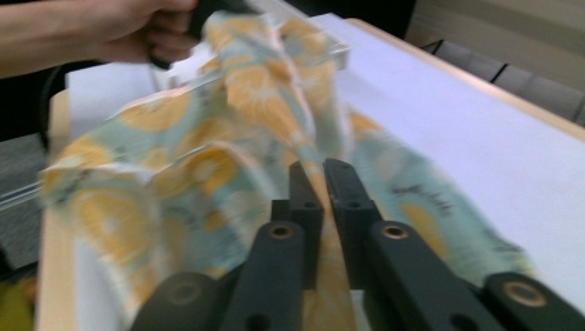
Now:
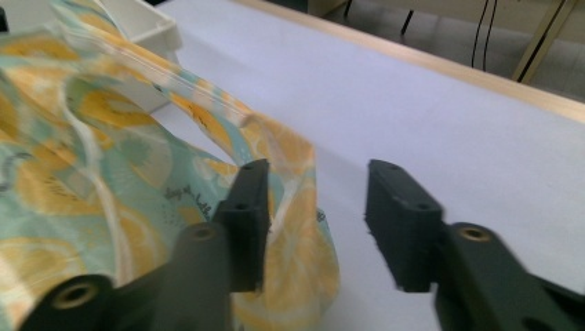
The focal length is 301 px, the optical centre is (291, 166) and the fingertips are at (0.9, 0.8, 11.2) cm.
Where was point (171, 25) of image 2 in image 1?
[346, 49]
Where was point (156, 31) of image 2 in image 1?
[335, 52]
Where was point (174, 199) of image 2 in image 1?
[396, 195]
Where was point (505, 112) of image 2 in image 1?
out of view
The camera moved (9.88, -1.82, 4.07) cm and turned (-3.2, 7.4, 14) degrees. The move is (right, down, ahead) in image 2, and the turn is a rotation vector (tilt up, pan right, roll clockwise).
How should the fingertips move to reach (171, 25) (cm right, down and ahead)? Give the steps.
Match in image 1: (346, 49)
Lens distortion: small
With the camera's turn undone = (346, 49) rotated by (3.2, -7.4, -14) degrees = (275, 25)
Parallax in x = 275 - 171 = 104 px
Pixels from centre = 275 - 291 = -16 px
Depth = (focal length × move right - pixels from centre × move ahead) / parallax = (301 × 9.88 - (-16) × 4.07) / 104 = (2973.88 - (-65.12)) / 104 = 3039 / 104 = 29.2 cm
Right of the camera = (x - centre x) × depth / focal length = (171 - 291) × 29.2 / 301 = -11.6 cm
Down from the camera = (y - centre y) × depth / focal length = (25 - 166) × 29.2 / 301 = -13.7 cm
Offset = (right, down, depth) - fingertips = (-11.6, -13.7, 29.2) - (0.9, 0.8, 11.2) = (-12.5, -14.5, 18.0) cm
Between the fingers? no
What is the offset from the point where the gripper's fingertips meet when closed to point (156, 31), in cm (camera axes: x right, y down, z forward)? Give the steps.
Match in image 1: (335, 52)
Lens distortion: small
With the camera's turn undone = (335, 52) rotated by (3.2, -7.4, -14) degrees = (265, 30)
Parallax in x = 265 - 156 = 109 px
Pixels from centre = 265 - 291 = -26 px
Depth = (focal length × move right - pixels from centre × move ahead) / parallax = (301 × 9.88 - (-26) × 4.07) / 109 = (2973.88 - (-105.82)) / 109 = 3079.7 / 109 = 28.3 cm
Right of the camera ≈ -12.8 cm
Down from the camera ≈ -12.9 cm
Offset = (right, down, depth) - fingertips = (-12.8, -12.9, 28.3) - (0.9, 0.8, 11.2) = (-13.7, -13.7, 17.1) cm
Between the fingers? no
